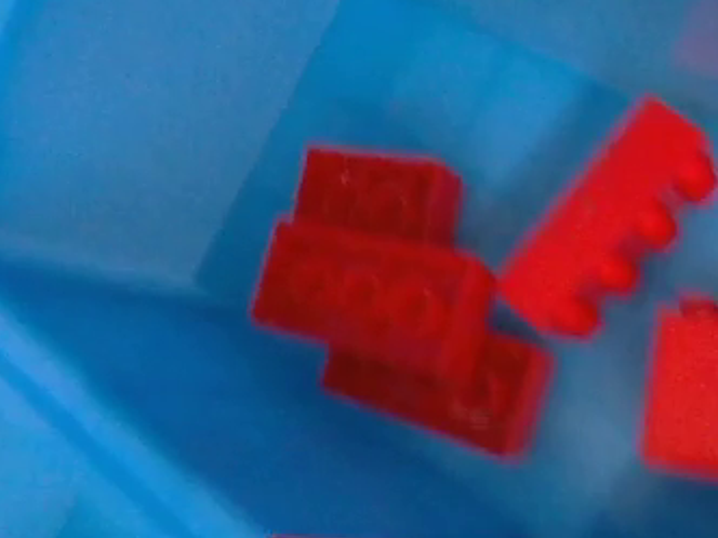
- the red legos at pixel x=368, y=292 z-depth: 23 cm.
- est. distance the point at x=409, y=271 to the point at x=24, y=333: 10 cm.
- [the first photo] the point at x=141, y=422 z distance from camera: 18 cm.
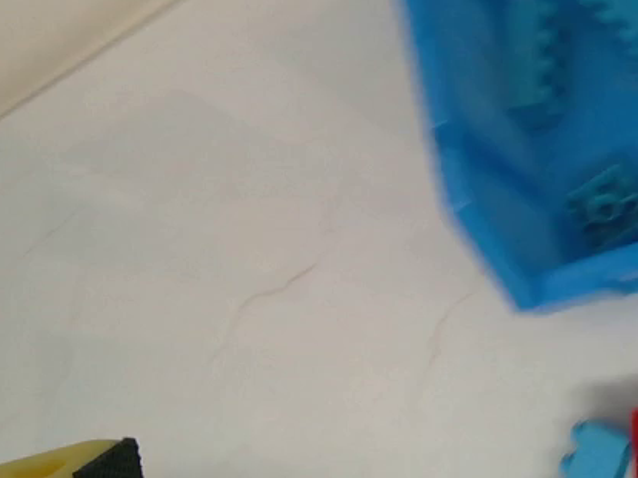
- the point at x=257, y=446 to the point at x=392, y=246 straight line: 17 cm.
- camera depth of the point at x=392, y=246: 38 cm.
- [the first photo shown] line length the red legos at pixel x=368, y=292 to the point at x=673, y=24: 10 cm.
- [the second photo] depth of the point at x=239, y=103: 50 cm.
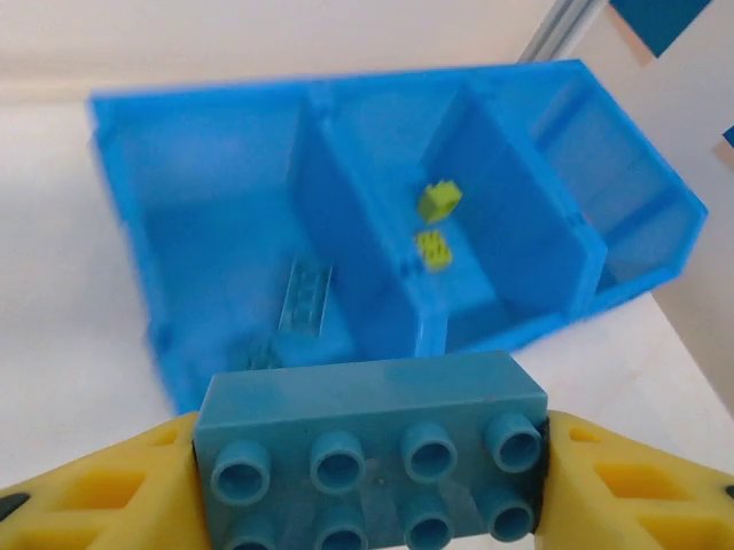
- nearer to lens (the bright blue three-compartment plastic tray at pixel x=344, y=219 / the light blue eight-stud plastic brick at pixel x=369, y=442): The light blue eight-stud plastic brick.
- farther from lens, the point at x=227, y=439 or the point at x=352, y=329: The point at x=352, y=329.
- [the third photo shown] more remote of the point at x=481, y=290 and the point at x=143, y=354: The point at x=481, y=290.
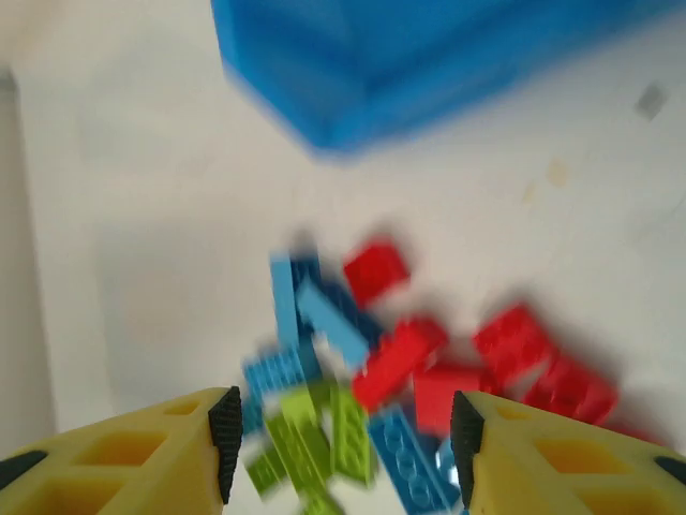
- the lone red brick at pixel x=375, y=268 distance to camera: 26 cm.
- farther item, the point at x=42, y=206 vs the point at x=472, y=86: The point at x=42, y=206.
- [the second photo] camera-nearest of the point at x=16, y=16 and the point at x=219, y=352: The point at x=219, y=352.
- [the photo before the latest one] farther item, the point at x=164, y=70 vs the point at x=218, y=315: The point at x=164, y=70.
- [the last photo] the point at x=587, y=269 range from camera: 21 cm.
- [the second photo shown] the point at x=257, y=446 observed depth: 41 cm.
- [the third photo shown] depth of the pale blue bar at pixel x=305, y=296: 35 cm.
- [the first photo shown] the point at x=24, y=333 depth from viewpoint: 20 cm.
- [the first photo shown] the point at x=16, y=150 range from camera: 23 cm.
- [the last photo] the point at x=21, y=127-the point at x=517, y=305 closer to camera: The point at x=517, y=305.
